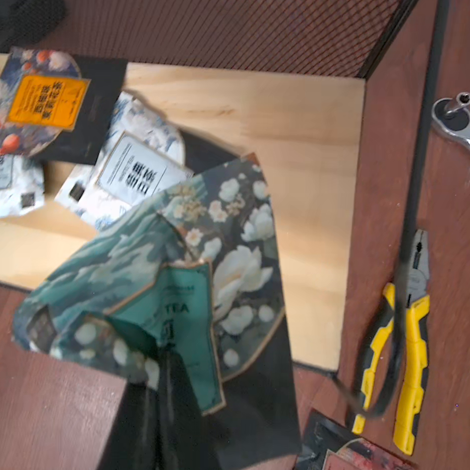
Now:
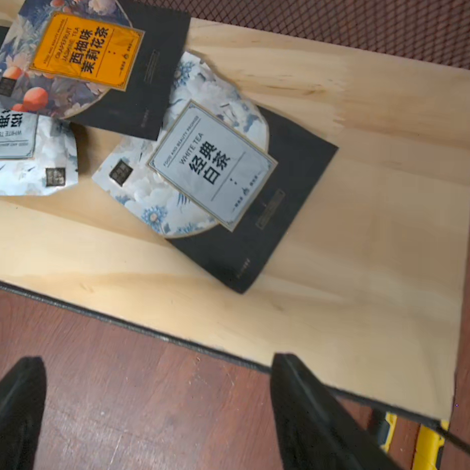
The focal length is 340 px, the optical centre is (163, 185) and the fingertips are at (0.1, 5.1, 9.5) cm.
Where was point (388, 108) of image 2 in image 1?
[286, 118]
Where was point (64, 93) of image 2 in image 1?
[30, 137]
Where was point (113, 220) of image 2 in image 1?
[75, 229]
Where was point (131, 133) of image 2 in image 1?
[79, 162]
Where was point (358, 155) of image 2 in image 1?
[261, 160]
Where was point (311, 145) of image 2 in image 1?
[217, 156]
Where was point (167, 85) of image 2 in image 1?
[107, 121]
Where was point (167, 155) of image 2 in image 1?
[109, 176]
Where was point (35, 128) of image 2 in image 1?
[11, 165]
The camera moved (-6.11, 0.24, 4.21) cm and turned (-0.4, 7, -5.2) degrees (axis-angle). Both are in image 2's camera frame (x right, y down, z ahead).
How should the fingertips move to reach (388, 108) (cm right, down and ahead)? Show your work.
Match in image 1: (286, 118)
Lens distortion: small
Without the rotation = (286, 118) rotated by (0.4, -7, 5.2) degrees = (246, 127)
Disparity in x = 246 - 388 = -142 px
Pixels from centre = 246 - 163 = 83 px
Depth = (focal length * move right - pixels from centre * move ahead) / disparity = (340 * (-6.11) - 83 * 4.21) / (-142) = (-2077.4 - 349.43) / (-142) = -2426.83 / (-142) = 17.1 cm
Right of the camera ≈ 11.4 cm
Down from the camera ≈ -3.6 cm
From the fingertips = (right, down, depth) - fingertips = (11.4, -3.6, 17.1) - (0.1, 5.1, 9.5) = (11.3, -8.7, 7.6) cm
Would the fingertips close on that exact spot? no
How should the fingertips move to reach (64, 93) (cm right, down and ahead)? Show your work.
Match in image 1: (30, 137)
Lens distortion: small
Without the rotation = (30, 137) rotated by (0.4, -7, 5.2) degrees = (-15, 117)
Disparity in x = -15 - 64 = -79 px
Pixels from centre = -15 - 163 = -178 px
Depth = (focal length * move right - pixels from centre * move ahead) / disparity = (340 * (-6.11) - (-178) * 4.21) / (-79) = (-2077.4 - (-749.38)) / (-79) = -1328.02 / (-79) = 16.8 cm
Right of the camera ≈ -4.8 cm
Down from the camera ≈ -4.2 cm
From the fingertips = (right, down, depth) - fingertips = (-4.8, -4.2, 16.8) - (0.1, 5.1, 9.5) = (-4.9, -9.3, 7.3) cm
Would the fingertips close on that exact spot? no
